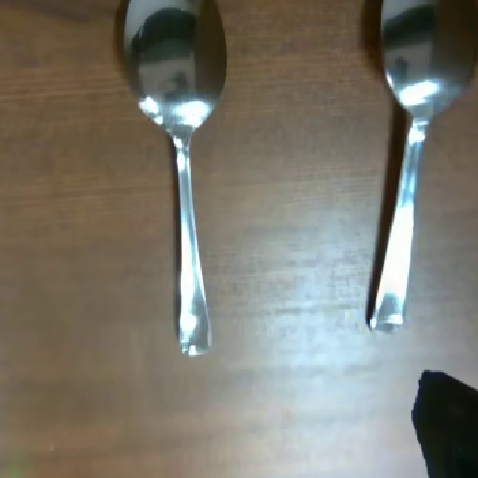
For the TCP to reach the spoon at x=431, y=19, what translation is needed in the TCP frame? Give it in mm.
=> 94 mm to the right; 75 mm up; 128 mm forward
